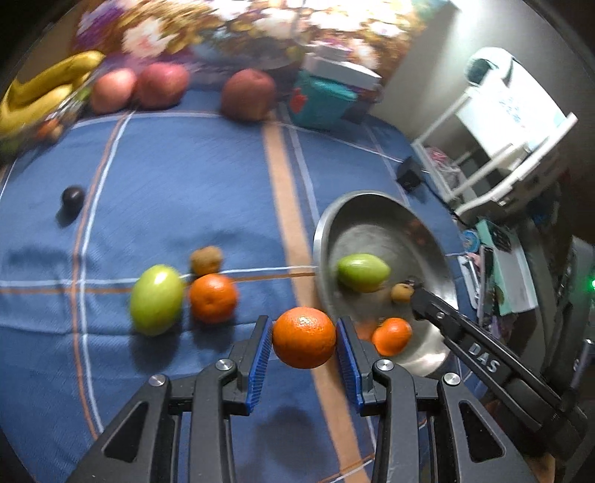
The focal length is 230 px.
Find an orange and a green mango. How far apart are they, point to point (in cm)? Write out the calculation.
Orange: at (304, 337), depth: about 11.2 cm
Green mango: at (362, 272), depth: about 21.1 cm
Gap in the image plane: about 6.3 cm
Depth gap = 21.1 - 11.2 = 9.9 cm
Total distance = sqrt(gap in the image plane^2 + depth gap^2) = sqrt(6.3^2 + 9.9^2) = 11.7 cm
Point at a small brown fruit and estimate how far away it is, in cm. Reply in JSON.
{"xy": [205, 260], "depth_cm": 16.3}
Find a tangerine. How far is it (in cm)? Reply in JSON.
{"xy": [391, 337], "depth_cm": 19.6}
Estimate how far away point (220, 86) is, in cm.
27.2
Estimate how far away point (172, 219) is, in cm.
17.9
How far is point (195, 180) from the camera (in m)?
0.202
